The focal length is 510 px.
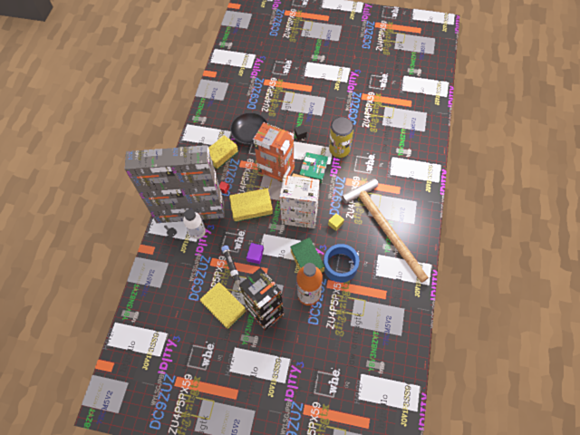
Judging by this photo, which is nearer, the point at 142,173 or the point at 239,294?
the point at 142,173

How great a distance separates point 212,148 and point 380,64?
2.118ft

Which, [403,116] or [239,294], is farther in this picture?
[403,116]

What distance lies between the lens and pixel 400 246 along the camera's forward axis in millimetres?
1413

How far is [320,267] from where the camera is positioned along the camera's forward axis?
137.4cm

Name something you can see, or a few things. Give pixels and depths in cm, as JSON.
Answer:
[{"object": "box", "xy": [299, 201], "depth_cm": 133.8}]

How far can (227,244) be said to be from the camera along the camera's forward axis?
145.3cm

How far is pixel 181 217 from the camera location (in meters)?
1.46

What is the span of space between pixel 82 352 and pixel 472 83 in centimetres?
218.0

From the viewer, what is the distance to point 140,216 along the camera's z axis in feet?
7.51

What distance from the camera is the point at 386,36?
1793 millimetres

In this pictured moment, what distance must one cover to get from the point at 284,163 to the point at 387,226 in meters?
0.34

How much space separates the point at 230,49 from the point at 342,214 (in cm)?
73.6

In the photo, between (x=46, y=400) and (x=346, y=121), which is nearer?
(x=346, y=121)

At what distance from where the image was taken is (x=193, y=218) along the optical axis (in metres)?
1.38

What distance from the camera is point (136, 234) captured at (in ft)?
7.38

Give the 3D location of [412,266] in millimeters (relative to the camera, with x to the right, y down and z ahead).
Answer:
(331, 133, 1388)

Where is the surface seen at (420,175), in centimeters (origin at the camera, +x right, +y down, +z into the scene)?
(39.2, -12.6, 154.0)
